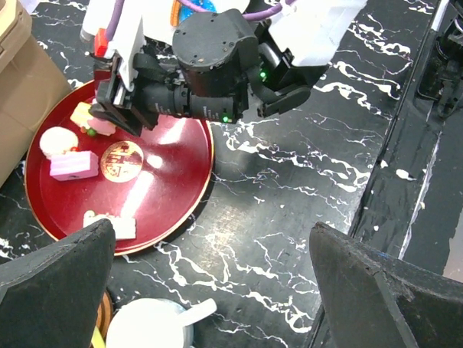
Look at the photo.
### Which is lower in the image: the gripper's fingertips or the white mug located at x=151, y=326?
the white mug located at x=151, y=326

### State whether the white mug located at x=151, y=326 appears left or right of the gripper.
left

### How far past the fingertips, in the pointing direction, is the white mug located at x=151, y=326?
3.3 centimeters

